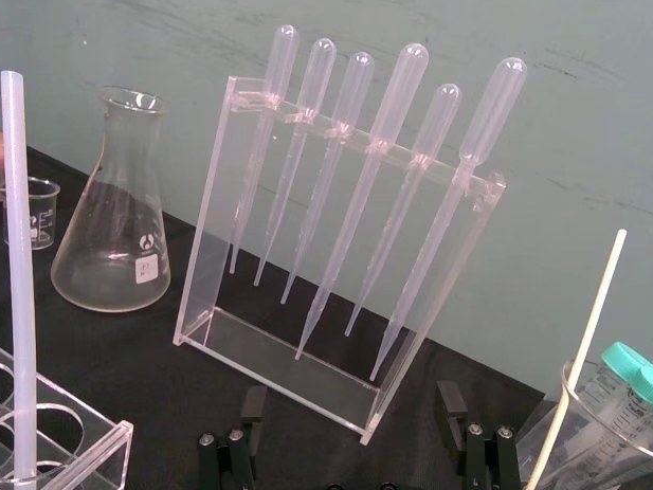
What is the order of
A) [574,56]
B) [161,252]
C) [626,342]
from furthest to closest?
[626,342] > [574,56] > [161,252]

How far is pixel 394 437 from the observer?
29.1 centimetres

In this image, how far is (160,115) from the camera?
280 mm

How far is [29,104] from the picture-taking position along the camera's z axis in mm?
846

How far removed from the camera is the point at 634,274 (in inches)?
22.10

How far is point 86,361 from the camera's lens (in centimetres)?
26.7

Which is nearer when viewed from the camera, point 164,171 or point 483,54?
point 483,54

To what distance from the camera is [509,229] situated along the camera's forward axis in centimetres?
60.0

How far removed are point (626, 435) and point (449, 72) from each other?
479 mm

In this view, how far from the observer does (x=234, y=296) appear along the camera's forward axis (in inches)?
14.85

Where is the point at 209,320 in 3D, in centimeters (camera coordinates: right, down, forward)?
(-9.4, 6.0, 33.4)

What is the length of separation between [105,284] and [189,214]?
51.3cm

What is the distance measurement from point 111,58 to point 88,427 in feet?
2.509

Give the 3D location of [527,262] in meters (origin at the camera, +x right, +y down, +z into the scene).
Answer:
(0.294, 0.026, 0.606)

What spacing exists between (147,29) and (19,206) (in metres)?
0.677

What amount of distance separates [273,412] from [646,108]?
554mm

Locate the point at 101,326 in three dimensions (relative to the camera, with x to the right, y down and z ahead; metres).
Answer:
(-0.162, 0.059, 0.297)

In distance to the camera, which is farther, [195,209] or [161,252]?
[195,209]

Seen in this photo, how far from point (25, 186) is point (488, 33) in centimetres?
55.8

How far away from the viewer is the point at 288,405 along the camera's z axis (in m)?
0.287

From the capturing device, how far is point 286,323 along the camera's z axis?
0.366m

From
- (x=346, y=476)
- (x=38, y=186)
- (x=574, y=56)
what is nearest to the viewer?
(x=346, y=476)

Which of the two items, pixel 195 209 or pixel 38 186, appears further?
pixel 195 209
